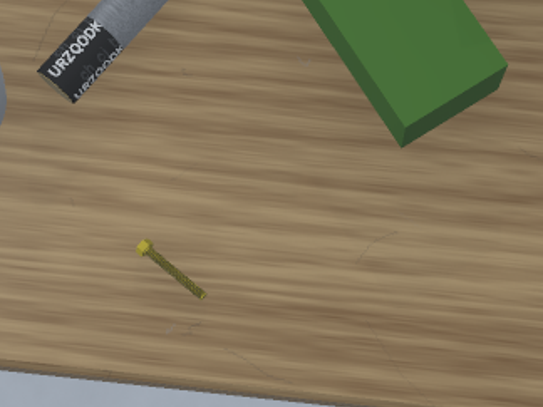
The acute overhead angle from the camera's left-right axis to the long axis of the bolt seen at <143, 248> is 40°.
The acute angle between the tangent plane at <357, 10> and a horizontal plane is 0°.
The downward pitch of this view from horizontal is 75°.
